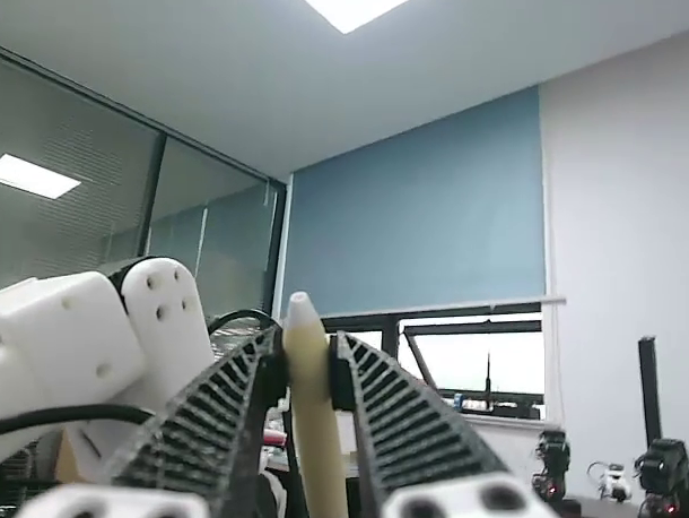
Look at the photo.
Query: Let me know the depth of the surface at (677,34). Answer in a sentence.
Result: Its depth is about 208 centimeters.
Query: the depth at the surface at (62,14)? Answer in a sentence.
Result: Its depth is about 231 centimeters.
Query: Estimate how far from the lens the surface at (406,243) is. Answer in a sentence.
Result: I'd say 280 centimeters.
